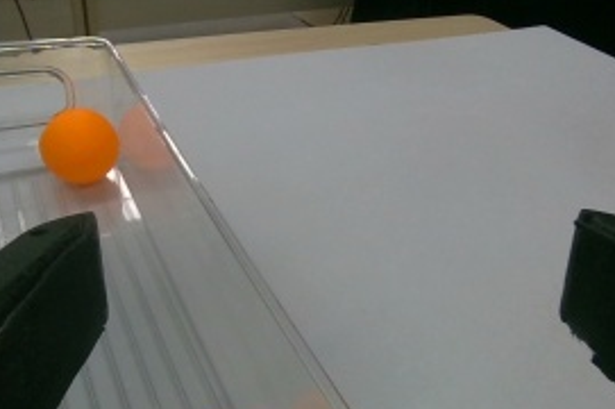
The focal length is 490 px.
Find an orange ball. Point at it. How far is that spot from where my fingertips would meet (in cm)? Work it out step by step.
Where the fingertips would meet: at (325, 233), depth ~ 11.4 cm
Orange ball: at (78, 139), depth ~ 25.1 cm
Forward = object depth - fingertip depth = 25.1 - 11.4 = 13.7 cm
Right of the fingertips ~ -11.5 cm
Down from the fingertips ~ -3.8 cm
Total distance = sqrt(forward**2 + right**2 + down**2) = sqrt(13.7**2 + (-11.5)**2 + (-3.8)**2) = 18.3 cm
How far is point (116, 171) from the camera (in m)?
0.288
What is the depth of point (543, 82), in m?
0.490
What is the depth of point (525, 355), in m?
0.228
